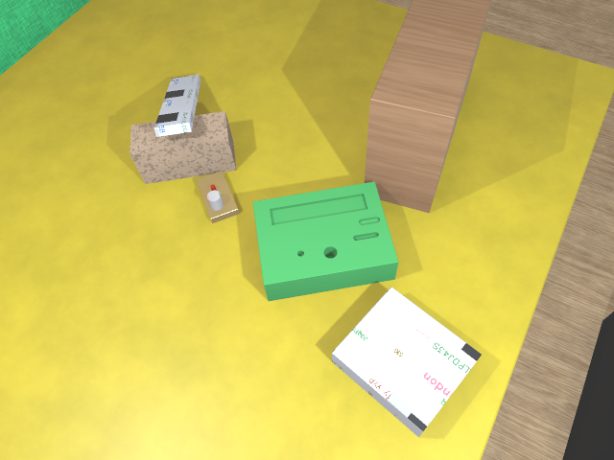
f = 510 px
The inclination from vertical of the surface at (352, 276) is 0°.
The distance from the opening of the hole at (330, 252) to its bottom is 0.021 metres.
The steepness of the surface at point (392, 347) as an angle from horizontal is 0°.
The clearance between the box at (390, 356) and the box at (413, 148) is 0.128 metres.
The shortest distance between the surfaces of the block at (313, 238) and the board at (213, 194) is 0.026 metres.
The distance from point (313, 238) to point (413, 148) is 0.149 metres.
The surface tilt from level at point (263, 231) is 0°.
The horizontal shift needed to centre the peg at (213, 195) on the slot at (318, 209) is 0.134 metres.
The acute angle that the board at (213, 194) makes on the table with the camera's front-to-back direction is 18°.
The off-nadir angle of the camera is 32°.
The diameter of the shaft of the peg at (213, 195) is 0.017 metres.
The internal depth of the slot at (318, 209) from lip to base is 0.005 metres.
